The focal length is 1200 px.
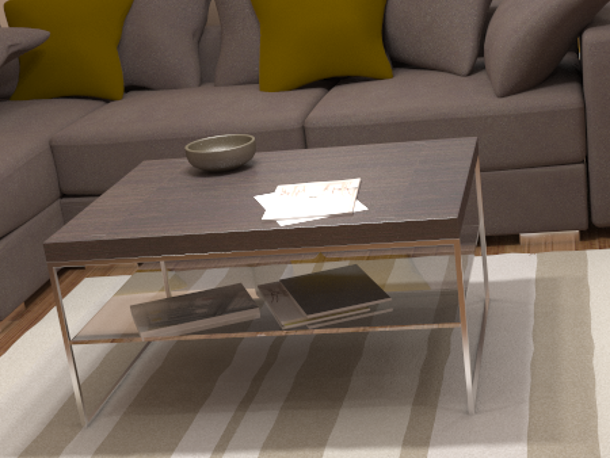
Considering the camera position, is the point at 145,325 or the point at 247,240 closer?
the point at 247,240

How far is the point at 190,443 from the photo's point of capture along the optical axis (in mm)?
3223

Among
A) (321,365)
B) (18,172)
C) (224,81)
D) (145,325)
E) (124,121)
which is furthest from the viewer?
(224,81)

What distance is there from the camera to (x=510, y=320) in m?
3.76

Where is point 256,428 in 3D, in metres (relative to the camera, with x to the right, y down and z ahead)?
(-0.13, 0.54, 3.25)

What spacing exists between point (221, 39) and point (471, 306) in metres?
2.09

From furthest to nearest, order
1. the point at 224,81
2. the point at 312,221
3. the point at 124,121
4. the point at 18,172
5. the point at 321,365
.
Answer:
1. the point at 224,81
2. the point at 124,121
3. the point at 18,172
4. the point at 321,365
5. the point at 312,221

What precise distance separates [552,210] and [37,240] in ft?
6.27

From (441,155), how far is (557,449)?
1.06 m

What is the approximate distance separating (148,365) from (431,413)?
1.02 m

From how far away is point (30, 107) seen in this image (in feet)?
16.9

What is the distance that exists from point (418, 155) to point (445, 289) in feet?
1.65

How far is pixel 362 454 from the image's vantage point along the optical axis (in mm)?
3031

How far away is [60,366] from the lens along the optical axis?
12.7ft

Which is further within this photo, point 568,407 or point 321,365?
point 321,365

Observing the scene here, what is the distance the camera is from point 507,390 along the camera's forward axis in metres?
3.28

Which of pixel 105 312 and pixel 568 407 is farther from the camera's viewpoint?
pixel 105 312

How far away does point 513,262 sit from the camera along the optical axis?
169 inches

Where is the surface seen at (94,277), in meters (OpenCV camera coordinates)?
(-0.82, 0.19, 4.75)

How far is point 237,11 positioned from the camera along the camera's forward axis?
5212 mm

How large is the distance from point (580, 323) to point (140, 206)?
1378 millimetres

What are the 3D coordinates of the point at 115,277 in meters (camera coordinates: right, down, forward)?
(-0.73, 0.19, 4.69)

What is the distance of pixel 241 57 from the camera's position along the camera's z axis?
518 centimetres
